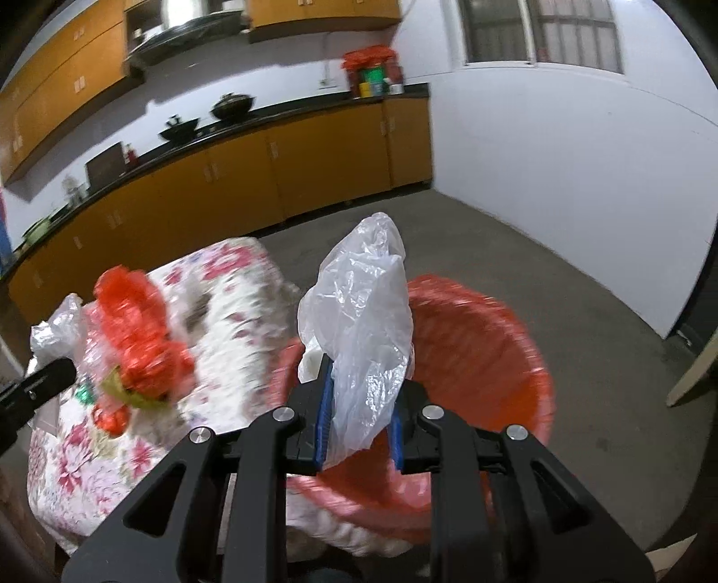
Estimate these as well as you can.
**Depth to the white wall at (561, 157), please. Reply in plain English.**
Roughly 92.6 centimeters.

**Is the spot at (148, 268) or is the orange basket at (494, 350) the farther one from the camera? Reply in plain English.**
I'd go with the spot at (148, 268).

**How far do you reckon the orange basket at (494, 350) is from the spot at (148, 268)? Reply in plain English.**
That's roughly 202.6 centimeters.

